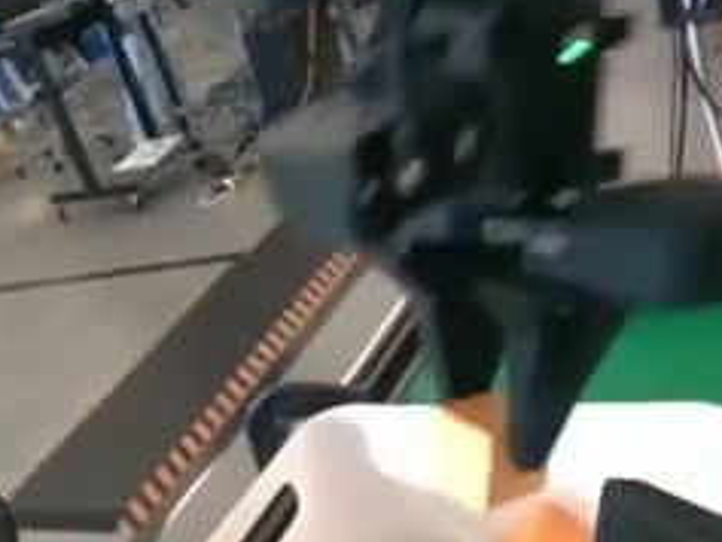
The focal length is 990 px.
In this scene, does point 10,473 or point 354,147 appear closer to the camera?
point 354,147

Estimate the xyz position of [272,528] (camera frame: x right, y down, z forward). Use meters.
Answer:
(-0.042, 0.120, 0.451)

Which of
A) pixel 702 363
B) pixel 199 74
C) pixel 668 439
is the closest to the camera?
pixel 668 439

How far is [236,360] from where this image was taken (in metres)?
2.906

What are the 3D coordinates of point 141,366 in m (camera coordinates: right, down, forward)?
(-0.700, 0.305, 3.063)

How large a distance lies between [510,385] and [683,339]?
315mm

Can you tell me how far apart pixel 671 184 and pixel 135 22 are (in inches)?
188.86

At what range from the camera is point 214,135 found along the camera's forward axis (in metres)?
4.943

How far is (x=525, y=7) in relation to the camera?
0.292m

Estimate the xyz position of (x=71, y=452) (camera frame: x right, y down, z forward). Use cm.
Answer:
(-81.9, 51.2, 268.2)

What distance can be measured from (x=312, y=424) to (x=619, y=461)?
0.142 m

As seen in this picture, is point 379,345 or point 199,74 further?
point 199,74

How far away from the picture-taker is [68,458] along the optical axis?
104.24 inches

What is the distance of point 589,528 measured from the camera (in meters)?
0.458

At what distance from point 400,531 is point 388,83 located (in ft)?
0.920

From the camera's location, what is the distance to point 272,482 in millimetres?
453

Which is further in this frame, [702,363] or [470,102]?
[702,363]

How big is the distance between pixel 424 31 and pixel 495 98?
0.027m

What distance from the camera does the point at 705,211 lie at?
25.9 centimetres

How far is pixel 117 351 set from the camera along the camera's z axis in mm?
3209

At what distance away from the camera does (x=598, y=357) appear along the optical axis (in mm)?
339

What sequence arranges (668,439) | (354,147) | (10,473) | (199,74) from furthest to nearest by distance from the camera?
1. (199,74)
2. (10,473)
3. (668,439)
4. (354,147)

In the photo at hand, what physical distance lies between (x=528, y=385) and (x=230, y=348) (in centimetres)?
270.0
